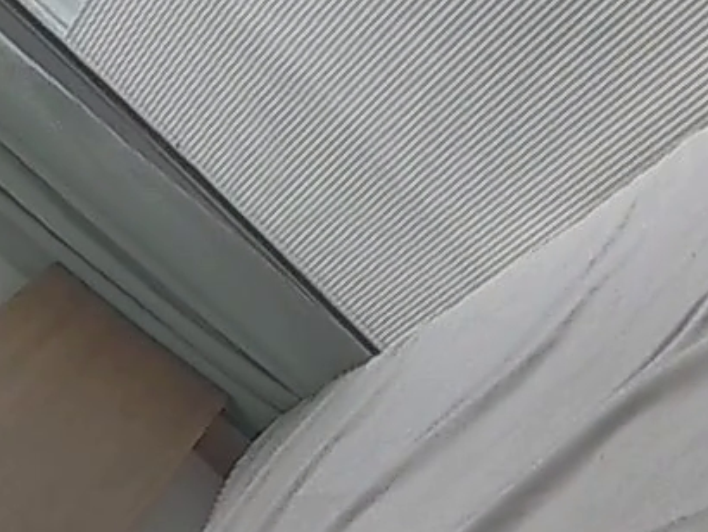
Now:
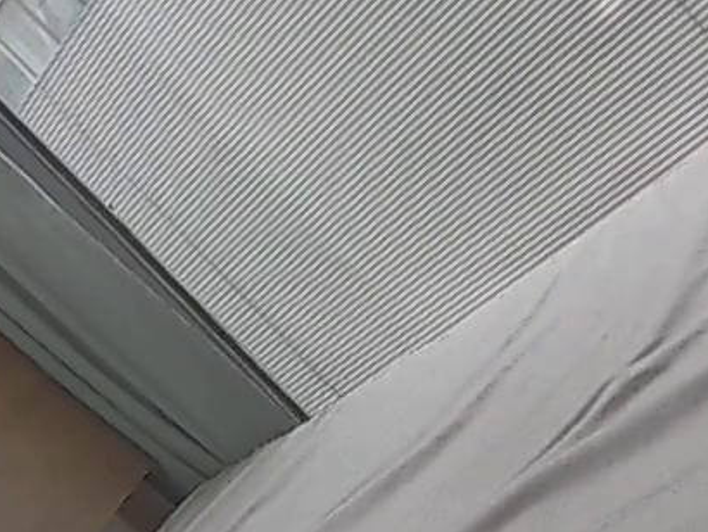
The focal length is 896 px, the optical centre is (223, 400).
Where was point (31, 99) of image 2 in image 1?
[97, 41]
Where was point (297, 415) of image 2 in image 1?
[369, 347]
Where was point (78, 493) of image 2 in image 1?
[155, 430]
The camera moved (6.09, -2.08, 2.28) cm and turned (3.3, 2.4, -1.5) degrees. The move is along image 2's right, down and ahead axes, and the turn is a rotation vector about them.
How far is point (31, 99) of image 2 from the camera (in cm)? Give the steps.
In image 1: (97, 41)
Lens distortion: too large to triangulate
Depth by eye ≈ 145.0 cm
